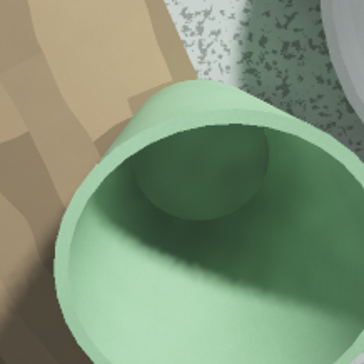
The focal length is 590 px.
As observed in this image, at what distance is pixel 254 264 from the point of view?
17.7cm

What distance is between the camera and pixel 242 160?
0.20 meters

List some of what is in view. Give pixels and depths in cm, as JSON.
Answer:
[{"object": "cup", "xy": [226, 249], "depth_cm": 18.7}]

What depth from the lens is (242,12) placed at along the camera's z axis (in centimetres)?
18.3

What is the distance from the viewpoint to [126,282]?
0.16 metres

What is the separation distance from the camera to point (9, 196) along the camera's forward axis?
0.657ft
